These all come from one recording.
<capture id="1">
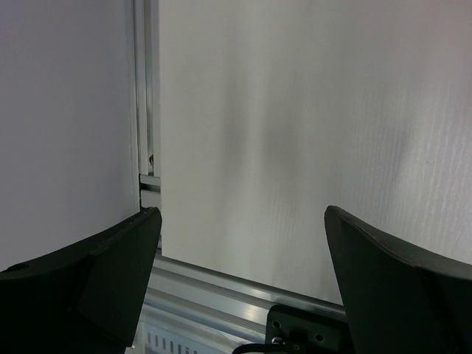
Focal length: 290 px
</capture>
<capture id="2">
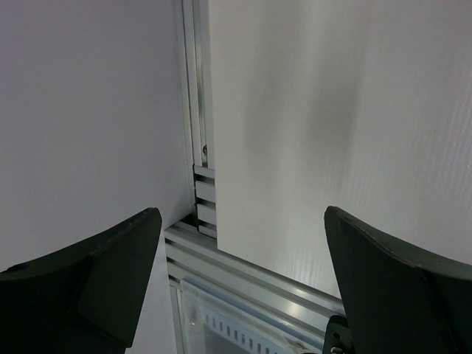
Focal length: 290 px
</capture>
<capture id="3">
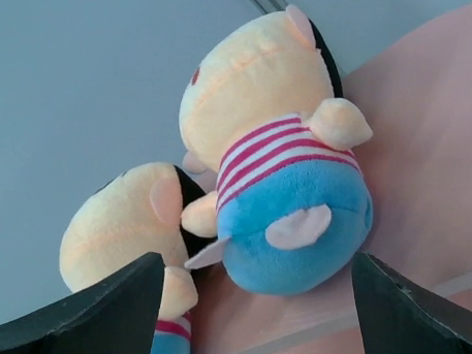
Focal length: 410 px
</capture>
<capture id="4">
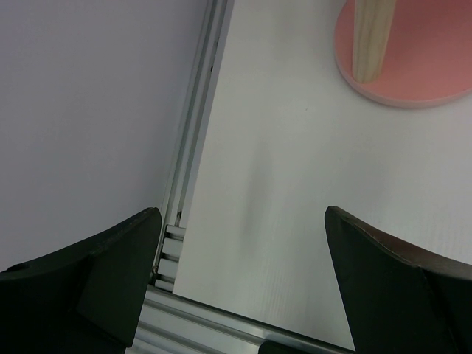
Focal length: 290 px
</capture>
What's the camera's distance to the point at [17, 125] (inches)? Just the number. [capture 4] 10.1
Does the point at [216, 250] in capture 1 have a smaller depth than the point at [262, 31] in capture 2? no
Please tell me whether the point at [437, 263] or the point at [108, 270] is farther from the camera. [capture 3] point at [108, 270]
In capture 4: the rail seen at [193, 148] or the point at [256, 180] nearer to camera point at [256, 180]
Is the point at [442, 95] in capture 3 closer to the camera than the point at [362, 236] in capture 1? no
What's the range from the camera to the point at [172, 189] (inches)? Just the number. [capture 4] 17.2
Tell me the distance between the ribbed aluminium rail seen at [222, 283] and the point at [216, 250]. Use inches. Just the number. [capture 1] 1.4
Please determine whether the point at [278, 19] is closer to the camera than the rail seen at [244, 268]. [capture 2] yes
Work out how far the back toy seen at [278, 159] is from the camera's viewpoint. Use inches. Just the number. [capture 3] 7.5
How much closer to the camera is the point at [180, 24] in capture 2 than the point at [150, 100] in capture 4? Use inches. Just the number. 5.2
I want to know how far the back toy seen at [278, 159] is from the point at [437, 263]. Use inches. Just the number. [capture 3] 3.4
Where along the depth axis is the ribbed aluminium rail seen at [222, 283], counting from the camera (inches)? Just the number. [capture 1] 11.7
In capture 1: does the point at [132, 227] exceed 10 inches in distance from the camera no
